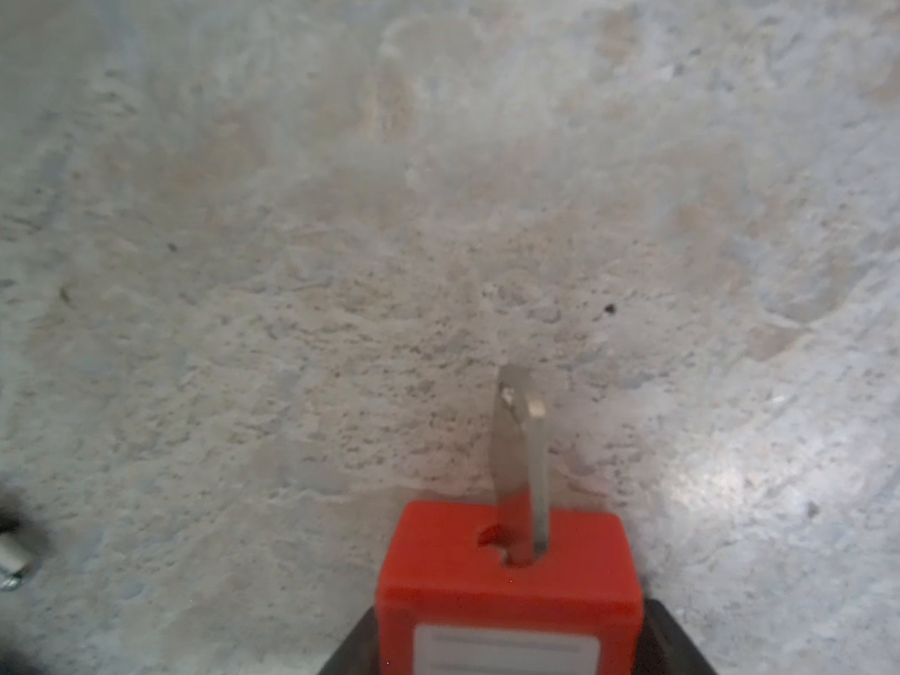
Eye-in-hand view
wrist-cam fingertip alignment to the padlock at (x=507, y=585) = Left by 0.0 centimetres, up by 2.5 centimetres.
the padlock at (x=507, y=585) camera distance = 7.3 centimetres.
